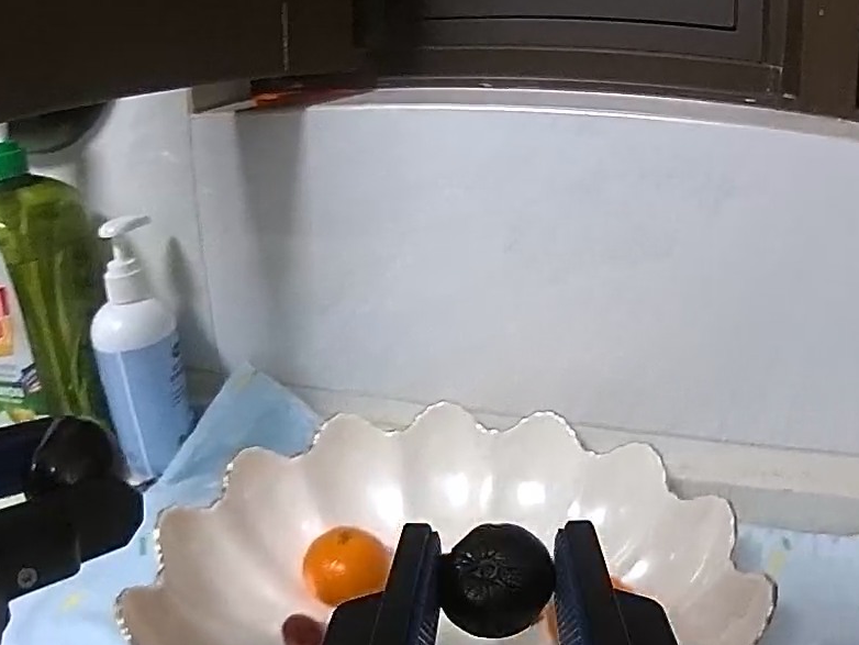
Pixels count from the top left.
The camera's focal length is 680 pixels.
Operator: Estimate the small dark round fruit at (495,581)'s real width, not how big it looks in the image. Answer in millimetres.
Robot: 22 millimetres.
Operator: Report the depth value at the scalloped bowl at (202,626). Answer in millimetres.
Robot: 281 millimetres.
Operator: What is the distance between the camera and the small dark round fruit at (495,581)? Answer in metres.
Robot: 0.114 metres.
